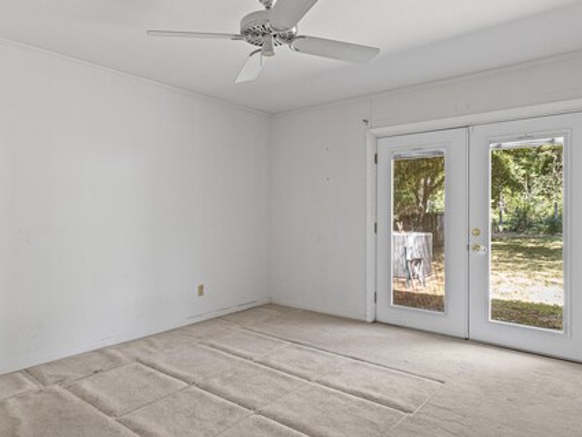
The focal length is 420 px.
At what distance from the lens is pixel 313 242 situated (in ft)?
16.5

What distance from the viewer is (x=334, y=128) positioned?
4.82m

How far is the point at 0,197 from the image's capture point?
2903 mm

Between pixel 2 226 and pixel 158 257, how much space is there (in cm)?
145

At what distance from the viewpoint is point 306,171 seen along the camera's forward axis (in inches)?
199

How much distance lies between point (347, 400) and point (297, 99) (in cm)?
319

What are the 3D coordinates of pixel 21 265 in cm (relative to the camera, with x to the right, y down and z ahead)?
(-206, 36, 303)

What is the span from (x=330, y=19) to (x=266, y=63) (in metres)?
0.93

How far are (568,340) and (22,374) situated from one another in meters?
4.22

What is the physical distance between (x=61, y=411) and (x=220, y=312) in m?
2.35

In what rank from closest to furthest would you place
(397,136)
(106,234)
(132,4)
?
1. (132,4)
2. (106,234)
3. (397,136)

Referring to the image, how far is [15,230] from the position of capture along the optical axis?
299 cm

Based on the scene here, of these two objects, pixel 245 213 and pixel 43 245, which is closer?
pixel 43 245

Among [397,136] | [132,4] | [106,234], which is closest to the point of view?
[132,4]

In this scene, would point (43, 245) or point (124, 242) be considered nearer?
point (43, 245)

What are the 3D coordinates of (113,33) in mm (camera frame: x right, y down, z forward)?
(-1263, -1310, 2845)

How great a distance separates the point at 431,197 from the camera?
4220 millimetres

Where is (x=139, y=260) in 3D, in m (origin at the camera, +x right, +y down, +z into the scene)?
(-1.46, 0.40, 3.88)

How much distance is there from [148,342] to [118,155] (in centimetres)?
173

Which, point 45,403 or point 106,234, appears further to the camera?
point 106,234

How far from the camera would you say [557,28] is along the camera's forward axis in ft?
9.74

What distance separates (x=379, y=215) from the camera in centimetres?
460

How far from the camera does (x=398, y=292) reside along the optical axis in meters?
4.48
